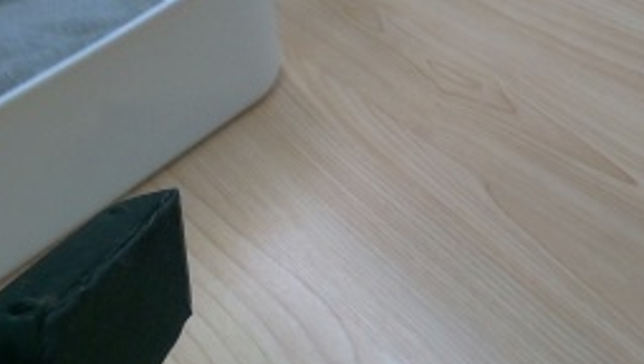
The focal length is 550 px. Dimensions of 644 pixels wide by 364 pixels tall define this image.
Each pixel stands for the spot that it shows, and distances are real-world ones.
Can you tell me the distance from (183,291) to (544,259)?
19.4 cm

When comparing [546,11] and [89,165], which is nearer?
[89,165]

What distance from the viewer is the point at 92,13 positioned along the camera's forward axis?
0.317m

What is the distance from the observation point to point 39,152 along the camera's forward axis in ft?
0.736

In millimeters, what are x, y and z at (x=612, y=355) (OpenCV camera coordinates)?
(121, 72, 216)

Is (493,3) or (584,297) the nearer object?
(584,297)

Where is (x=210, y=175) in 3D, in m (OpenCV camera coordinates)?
(-0.056, -0.003, 0.289)

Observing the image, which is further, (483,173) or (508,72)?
(508,72)

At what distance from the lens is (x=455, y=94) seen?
0.303 metres

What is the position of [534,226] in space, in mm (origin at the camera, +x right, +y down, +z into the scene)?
(101, 21, 253)

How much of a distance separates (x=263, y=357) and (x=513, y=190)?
0.141 meters

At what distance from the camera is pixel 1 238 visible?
9.62 inches

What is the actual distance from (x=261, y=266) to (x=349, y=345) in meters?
0.055

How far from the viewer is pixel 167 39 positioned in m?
0.230

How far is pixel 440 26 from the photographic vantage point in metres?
0.334

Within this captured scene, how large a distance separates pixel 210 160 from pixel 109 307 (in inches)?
8.93

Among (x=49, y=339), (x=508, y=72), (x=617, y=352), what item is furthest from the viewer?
(x=508, y=72)

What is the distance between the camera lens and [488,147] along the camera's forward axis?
0.280m

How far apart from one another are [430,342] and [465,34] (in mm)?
192

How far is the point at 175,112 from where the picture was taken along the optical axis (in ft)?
0.866

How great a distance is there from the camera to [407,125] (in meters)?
0.294

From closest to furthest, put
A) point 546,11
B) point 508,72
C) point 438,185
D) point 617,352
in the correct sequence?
point 617,352 → point 438,185 → point 508,72 → point 546,11

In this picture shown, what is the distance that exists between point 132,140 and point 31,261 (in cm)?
7.5
